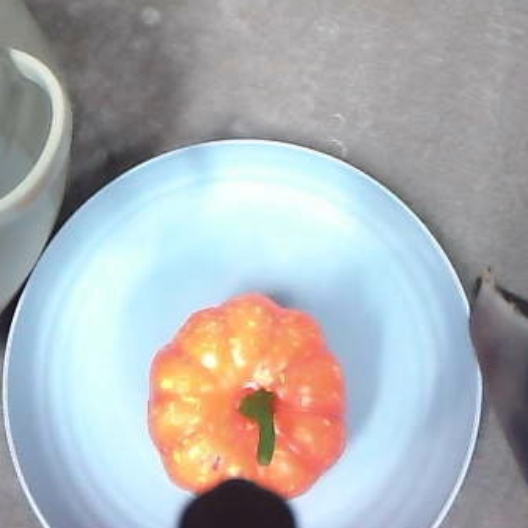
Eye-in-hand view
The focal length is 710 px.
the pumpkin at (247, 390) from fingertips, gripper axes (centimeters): right by 0.8, down by 10.2 and forward by 9.8
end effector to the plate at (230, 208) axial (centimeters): 20.2
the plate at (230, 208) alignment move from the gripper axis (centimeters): right by 0.2 and down by 7.6
